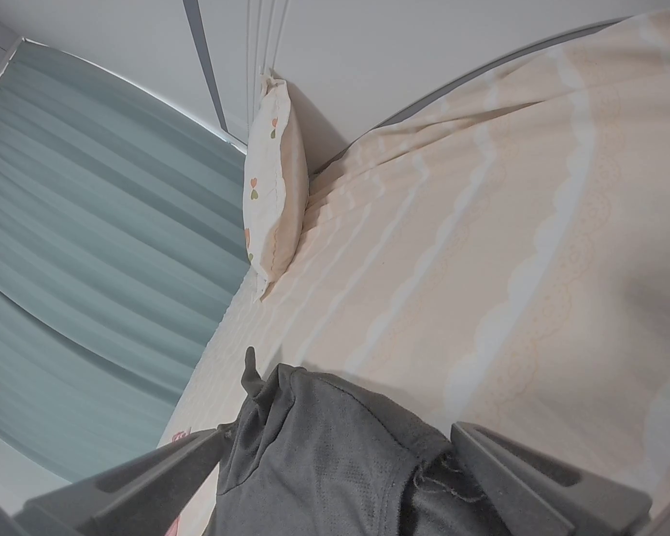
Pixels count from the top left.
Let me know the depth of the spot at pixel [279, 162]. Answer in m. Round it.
Estimated at 0.45 metres.
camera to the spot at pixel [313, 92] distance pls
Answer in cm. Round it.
42 centimetres from the camera.
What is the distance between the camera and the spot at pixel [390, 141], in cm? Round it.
It's about 37 centimetres away.
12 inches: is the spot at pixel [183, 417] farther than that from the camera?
Yes
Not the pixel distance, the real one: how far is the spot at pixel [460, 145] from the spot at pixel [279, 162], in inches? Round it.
Close to 13 inches.
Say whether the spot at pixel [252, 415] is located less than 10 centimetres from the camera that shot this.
No
